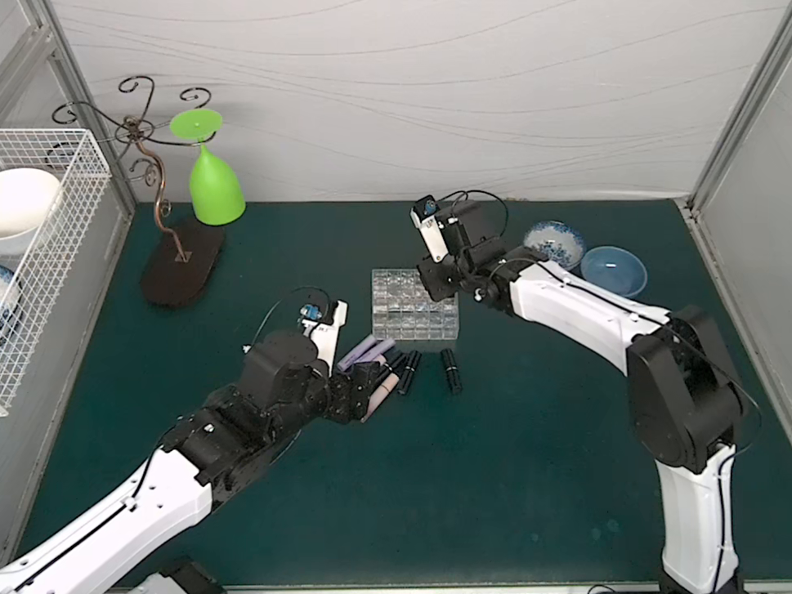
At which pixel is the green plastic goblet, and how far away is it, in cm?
(217, 198), 94.4 cm
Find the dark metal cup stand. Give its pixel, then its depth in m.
(177, 274), 1.101 m
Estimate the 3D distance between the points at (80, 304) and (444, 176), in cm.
72.9
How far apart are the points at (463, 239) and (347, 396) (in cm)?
24.5
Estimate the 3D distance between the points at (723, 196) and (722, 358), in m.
0.785
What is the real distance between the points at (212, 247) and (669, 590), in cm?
89.1
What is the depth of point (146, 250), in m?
1.154
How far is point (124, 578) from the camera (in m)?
0.491
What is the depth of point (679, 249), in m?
1.177
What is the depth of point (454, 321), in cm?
102.0
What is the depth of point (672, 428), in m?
0.531
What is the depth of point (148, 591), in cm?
61.3
